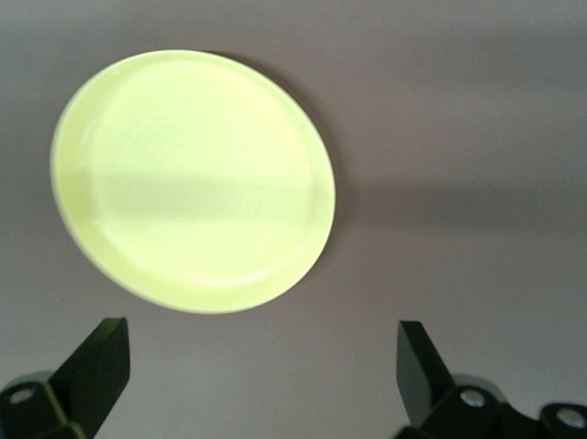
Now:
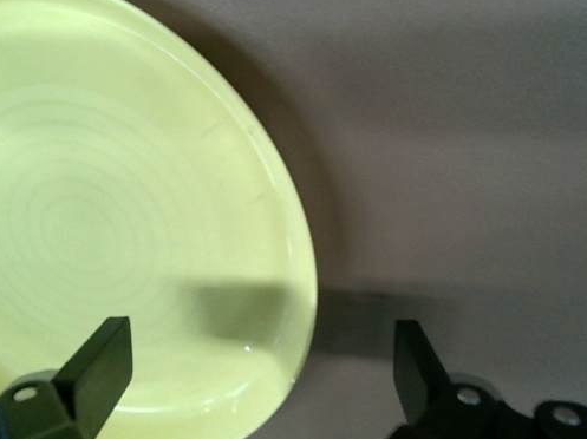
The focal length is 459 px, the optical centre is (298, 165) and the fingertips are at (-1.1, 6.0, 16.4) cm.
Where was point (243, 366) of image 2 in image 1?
[301, 237]
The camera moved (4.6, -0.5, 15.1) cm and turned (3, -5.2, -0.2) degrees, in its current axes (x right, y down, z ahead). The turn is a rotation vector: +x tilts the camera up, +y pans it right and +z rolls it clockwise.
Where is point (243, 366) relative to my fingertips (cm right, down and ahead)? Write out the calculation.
In image 1: (301, 237)
Lens distortion: small
Without the rotation = (301, 237) rotated by (-3, 5.2, 0.2) degrees = (343, 262)
Shift in y = 262 - 366 = -104 px
Pixels from centre = 262 - 165 = 97 px
Depth = (focal length × move down - pixels from centre × move ahead) / shift = (459 × (-0.5) - 97 × 15.1) / (-104) = (-229.5 - 1464.7) / (-104) = -1694.2 / (-104) = 16.3 cm
Right of the camera = (x - centre x) × depth / focal length = (243 - 298) × 16.3 / 459 = -2.0 cm
Down from the camera = (y - centre y) × depth / focal length = (366 - 165) × 16.3 / 459 = 7.1 cm
From the fingertips = (right, down, depth) - fingertips = (-2.0, 7.1, 16.3) - (-1.1, 6.0, 16.4) = (-0.9, 1.1, -0.1) cm
Is that point where the fingertips would close? maybe
